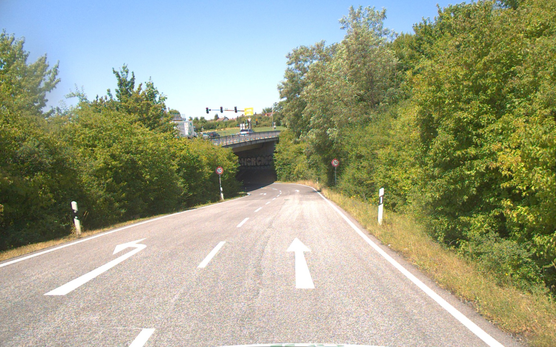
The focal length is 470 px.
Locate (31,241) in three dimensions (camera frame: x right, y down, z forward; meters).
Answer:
(-6.16, 1.67, 11.48)

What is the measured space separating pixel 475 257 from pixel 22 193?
10114 mm

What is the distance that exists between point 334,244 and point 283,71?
101 feet

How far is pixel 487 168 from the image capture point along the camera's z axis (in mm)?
8452

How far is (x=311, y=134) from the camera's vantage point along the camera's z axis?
35448mm

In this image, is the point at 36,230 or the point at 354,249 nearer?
the point at 354,249

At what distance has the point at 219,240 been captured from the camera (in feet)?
35.6

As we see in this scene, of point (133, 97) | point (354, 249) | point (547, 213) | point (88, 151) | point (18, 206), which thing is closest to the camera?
point (547, 213)

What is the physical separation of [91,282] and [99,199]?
987 cm

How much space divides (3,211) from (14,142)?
10.2 feet

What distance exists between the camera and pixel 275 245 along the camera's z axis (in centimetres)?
1007

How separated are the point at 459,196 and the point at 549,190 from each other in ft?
11.2

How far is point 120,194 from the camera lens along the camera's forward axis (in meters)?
17.5

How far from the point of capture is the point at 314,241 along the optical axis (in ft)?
35.2

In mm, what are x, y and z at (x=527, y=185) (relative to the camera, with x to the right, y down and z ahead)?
(3315, 193, 6319)

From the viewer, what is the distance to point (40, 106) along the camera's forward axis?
1768cm

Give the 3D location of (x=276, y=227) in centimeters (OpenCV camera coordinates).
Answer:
(-17, 156, 1346)

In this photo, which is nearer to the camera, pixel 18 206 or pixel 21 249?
pixel 21 249

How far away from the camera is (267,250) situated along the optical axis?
30.8 feet

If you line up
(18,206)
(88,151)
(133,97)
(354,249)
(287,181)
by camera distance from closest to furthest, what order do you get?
(354,249) < (18,206) < (88,151) < (133,97) < (287,181)

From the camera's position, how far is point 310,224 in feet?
45.5

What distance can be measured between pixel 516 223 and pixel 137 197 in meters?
16.6

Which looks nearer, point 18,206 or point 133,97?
point 18,206
